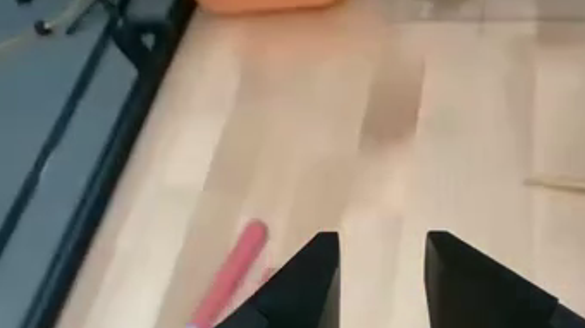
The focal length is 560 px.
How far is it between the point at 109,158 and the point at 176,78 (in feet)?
0.382

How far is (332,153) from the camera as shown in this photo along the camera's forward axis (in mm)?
476

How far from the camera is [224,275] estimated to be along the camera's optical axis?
445 mm

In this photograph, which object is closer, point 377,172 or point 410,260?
point 410,260

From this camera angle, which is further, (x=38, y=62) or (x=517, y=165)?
(x=38, y=62)

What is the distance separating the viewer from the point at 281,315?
0.232 ft

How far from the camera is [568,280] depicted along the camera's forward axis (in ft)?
1.144

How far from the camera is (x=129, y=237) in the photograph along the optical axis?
0.513 m

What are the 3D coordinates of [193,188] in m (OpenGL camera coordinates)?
(-0.089, -0.022, -0.516)

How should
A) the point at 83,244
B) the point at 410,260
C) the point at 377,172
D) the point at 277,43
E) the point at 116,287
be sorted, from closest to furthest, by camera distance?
the point at 410,260
the point at 377,172
the point at 116,287
the point at 83,244
the point at 277,43

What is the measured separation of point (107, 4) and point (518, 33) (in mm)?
2218

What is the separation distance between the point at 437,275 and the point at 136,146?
0.514 meters

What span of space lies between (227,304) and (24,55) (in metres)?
2.421

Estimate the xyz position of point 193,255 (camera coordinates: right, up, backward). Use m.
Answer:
(-0.082, -0.077, -0.475)

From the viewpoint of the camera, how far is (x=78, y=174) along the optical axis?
76.74 inches

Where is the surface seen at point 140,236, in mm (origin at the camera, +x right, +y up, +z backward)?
(-135, -65, -508)

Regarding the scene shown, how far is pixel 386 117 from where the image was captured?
474 mm

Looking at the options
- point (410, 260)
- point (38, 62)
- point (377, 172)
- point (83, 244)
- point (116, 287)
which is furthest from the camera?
point (38, 62)

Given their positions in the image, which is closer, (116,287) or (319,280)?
(319,280)

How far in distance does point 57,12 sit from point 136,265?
244.1 centimetres

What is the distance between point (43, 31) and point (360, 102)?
7.953 feet

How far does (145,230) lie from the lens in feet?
1.671

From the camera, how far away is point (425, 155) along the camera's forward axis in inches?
17.31
